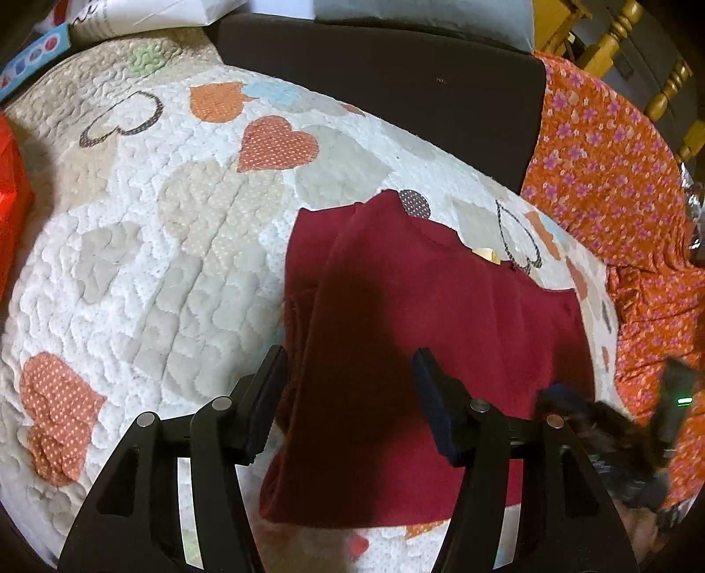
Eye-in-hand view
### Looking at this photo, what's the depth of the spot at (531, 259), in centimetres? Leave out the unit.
33.7

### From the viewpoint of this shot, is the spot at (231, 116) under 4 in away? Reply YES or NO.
NO

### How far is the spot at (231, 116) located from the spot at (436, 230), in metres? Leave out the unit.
0.260

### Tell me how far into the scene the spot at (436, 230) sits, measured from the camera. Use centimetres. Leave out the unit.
26.1

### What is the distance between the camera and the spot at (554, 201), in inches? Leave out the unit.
17.0

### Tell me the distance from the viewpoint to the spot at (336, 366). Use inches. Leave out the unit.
5.6

